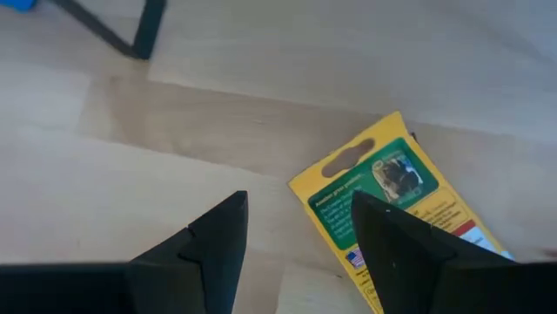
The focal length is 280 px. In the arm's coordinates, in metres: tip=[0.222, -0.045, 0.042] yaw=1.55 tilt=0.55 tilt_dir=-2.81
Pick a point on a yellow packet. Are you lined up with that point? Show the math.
Yellow packet: pixel (396, 196)
Going straight down, the gripper lands at: (314, 202)
Gap right in the picture ~ 0.042 m
Gap up in the picture ~ 0.003 m
Picture right, in the arm's axes = (cos(yaw), sin(yaw)) = (cos(1.55), sin(1.55)) = (0.021, 1.000)
Picture up, in the arm's axes = (-sin(yaw), cos(yaw)) = (-1.000, 0.021)
Move = gap right * picture right + gap up * picture up = 0.042 * (0.021, 1.000) + 0.003 * (-1.000, 0.021) = (-0.002, 0.042) m
New position = tip + move = (0.222, -0.045) + (-0.002, 0.042) = (0.220, -0.003) m
Length of the move = sqrt((-0.002)**2 + 0.042**2) = 0.042 m
Lined up (within 0.02 m)? 0.042 >= 0.02, so no
